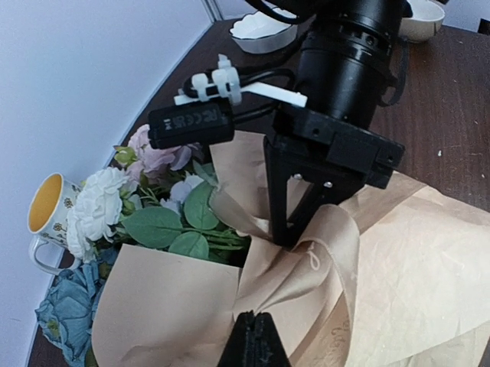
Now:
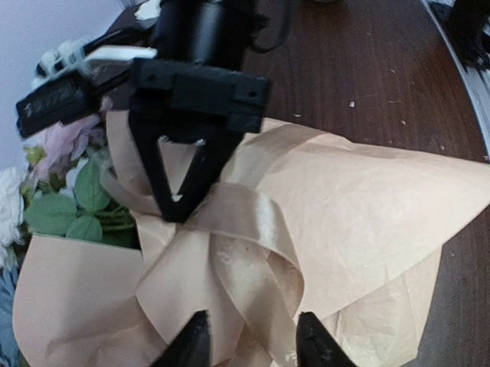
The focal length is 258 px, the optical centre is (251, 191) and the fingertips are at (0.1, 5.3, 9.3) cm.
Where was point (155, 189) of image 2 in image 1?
[273, 215]
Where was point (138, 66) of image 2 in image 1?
[305, 119]
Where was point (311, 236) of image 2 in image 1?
[406, 285]
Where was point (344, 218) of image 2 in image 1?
[435, 273]
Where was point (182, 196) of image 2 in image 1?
[293, 224]
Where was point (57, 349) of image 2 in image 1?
[135, 355]
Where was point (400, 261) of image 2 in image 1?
[471, 319]
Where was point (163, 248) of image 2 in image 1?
[264, 270]
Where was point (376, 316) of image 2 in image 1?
[445, 357]
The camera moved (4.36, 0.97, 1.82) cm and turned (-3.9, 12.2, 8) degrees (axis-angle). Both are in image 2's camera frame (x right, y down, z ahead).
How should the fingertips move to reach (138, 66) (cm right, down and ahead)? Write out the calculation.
Match in image 1: (305, 119)
Lens distortion: too large to triangulate
Depth ≈ 9.2 cm
Right of the camera ≈ -4.7 cm
Down from the camera ≈ -5.2 cm
Offset = (right, down, depth) - fingertips = (-4.7, -5.2, 9.2) - (0.1, 5.3, 9.3) = (-4.8, -10.5, -0.1) cm
Between the fingers? no
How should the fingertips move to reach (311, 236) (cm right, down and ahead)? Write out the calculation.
Match in image 1: (406, 285)
Lens distortion: too large to triangulate
Depth ≈ 13.3 cm
Right of the camera = (x - centre x) × depth / focal length = (311 - 251) × 13.3 / 258 = 3.1 cm
Down from the camera = (y - centre y) × depth / focal length = (236 - 191) × 13.3 / 258 = 2.3 cm
Offset = (right, down, depth) - fingertips = (3.1, 2.3, 13.3) - (0.1, 5.3, 9.3) = (3.0, -3.0, 4.0) cm
Between the fingers? no
